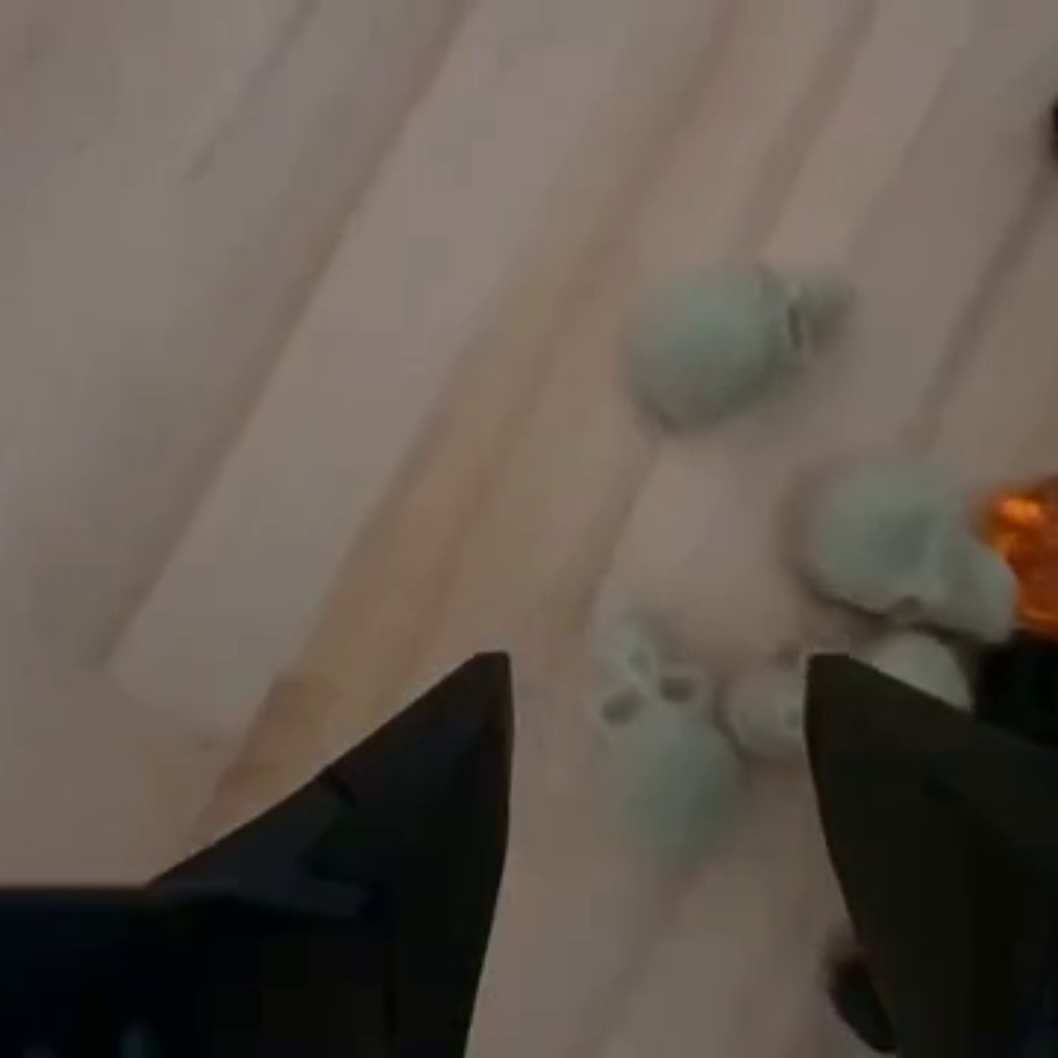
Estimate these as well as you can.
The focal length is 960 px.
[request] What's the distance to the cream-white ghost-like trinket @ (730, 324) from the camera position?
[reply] Estimated at 13.3 centimeters.
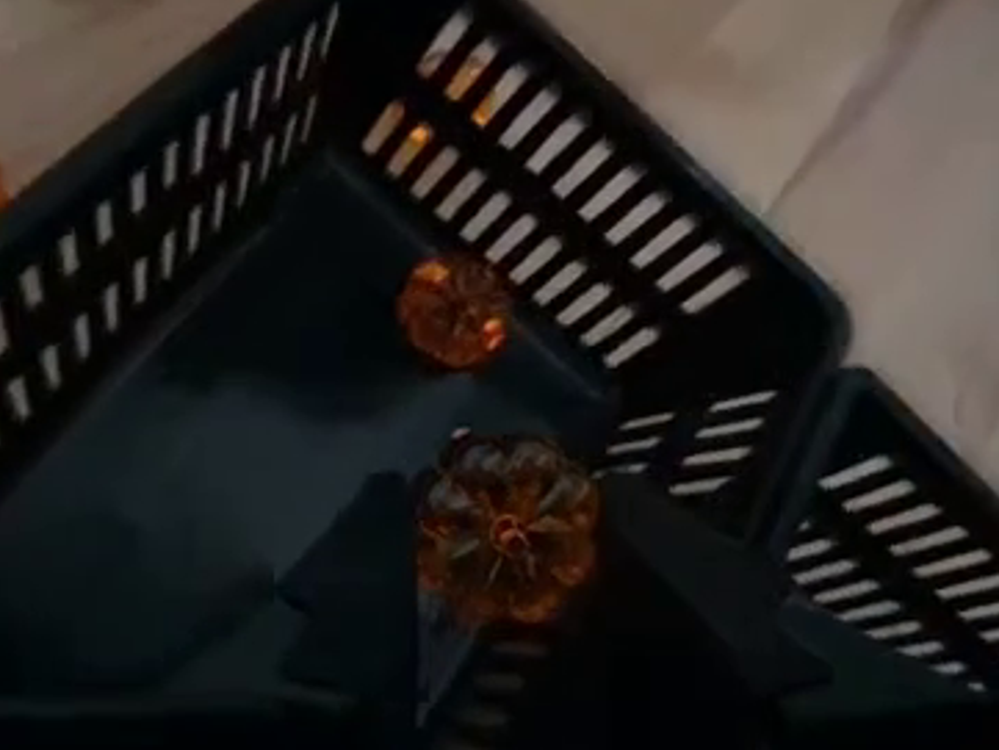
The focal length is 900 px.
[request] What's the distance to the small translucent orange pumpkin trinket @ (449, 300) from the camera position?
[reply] Estimated at 18.5 centimeters.
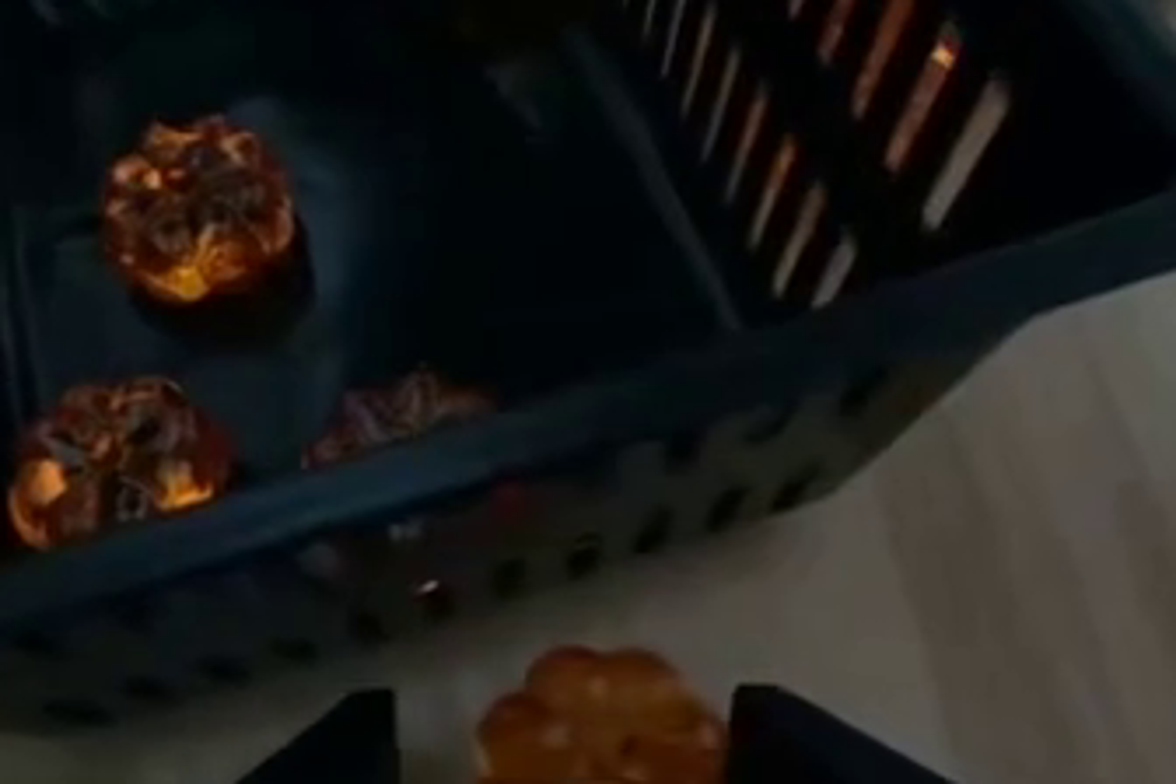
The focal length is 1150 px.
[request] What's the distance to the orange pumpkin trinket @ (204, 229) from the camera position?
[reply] Estimated at 13.6 centimeters.
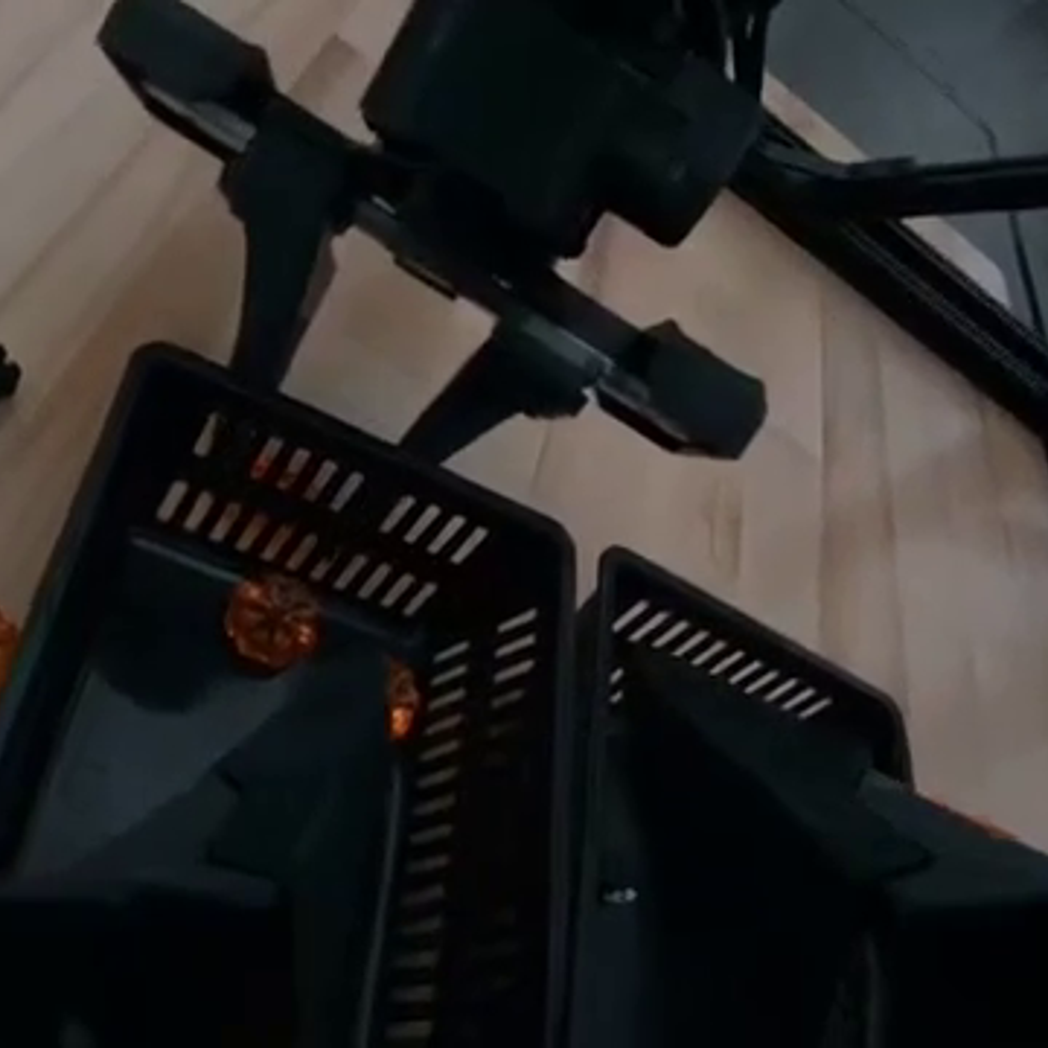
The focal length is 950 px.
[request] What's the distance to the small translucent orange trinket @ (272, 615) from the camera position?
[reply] Estimated at 24.0 centimeters.
